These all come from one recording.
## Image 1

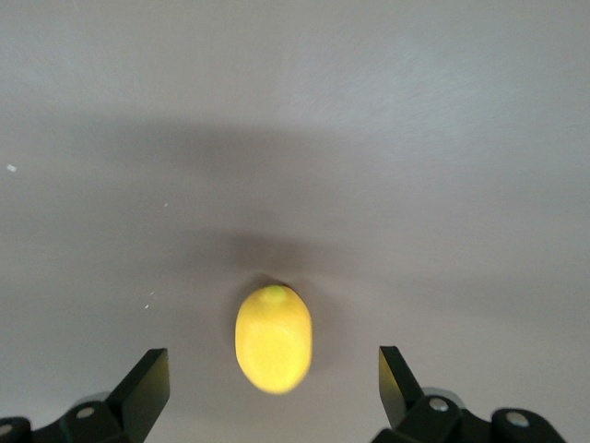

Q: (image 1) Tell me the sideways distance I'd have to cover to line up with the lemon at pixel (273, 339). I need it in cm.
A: left: 0.6 centimetres
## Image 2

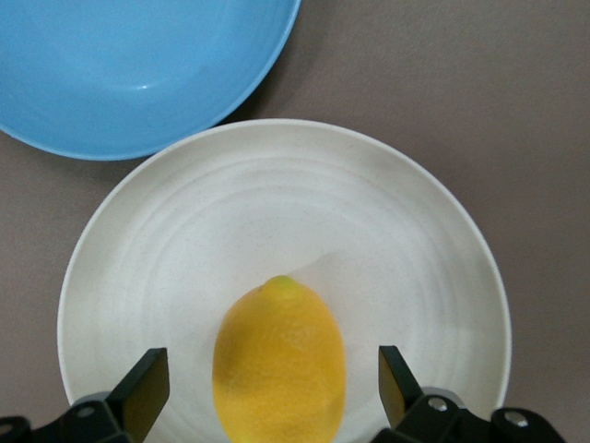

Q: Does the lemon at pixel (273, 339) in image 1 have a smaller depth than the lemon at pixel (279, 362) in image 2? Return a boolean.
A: false
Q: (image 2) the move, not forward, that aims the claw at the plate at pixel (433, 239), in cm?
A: right: 7.6 centimetres, up: 5.1 centimetres
